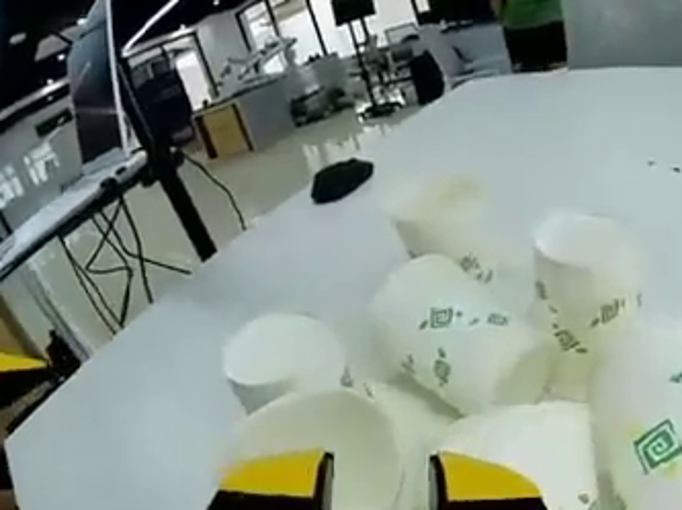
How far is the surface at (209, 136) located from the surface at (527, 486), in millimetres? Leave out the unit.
5542
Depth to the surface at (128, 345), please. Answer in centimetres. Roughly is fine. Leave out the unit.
43
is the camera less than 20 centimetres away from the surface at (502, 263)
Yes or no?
no
